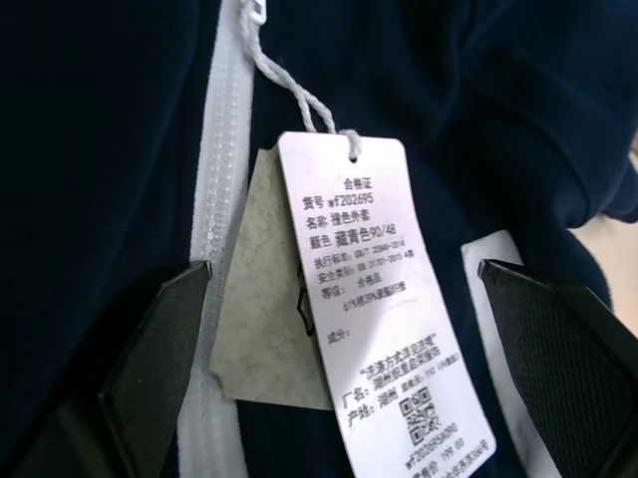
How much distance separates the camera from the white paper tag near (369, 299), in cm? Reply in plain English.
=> The white paper tag near (369, 299) appears at a camera distance of 11.4 cm.
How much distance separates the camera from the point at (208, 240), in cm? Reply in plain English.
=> The point at (208, 240) appears at a camera distance of 9.9 cm.
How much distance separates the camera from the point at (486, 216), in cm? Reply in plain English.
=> The point at (486, 216) appears at a camera distance of 16.2 cm.
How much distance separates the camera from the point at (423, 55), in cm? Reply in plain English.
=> The point at (423, 55) appears at a camera distance of 14.2 cm.
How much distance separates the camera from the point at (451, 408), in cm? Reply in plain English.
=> The point at (451, 408) appears at a camera distance of 12.2 cm.
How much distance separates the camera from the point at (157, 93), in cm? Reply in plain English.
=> The point at (157, 93) appears at a camera distance of 8.5 cm.
